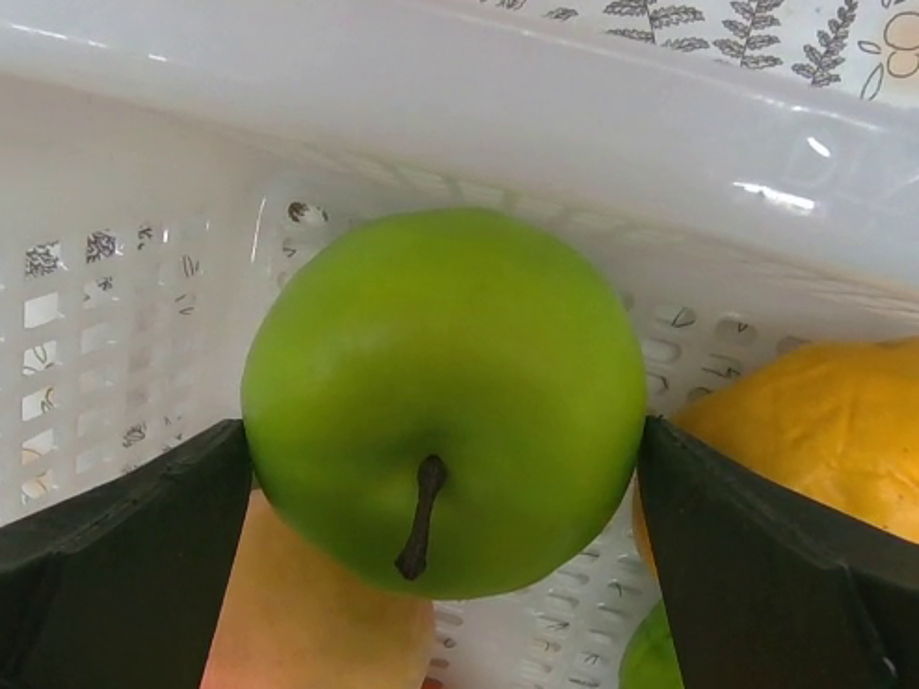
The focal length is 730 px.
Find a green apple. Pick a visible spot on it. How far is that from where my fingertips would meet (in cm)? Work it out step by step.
Where the fingertips would meet: pixel (444, 437), depth ≈ 14.9 cm
Green apple: pixel (443, 373), depth ≈ 11.9 cm
Forward = object depth - fingertip depth = 11.9 - 14.9 = -3.0 cm
Right of the fingertips ≈ 0.0 cm
Down from the fingertips ≈ -1.4 cm
Straight-line distance = √(forward² + right² + down²) = √((-3.0)² + 0.0² + (-1.4)²) = 3.3 cm
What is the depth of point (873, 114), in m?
0.07
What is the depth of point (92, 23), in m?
0.07
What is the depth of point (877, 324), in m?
0.17
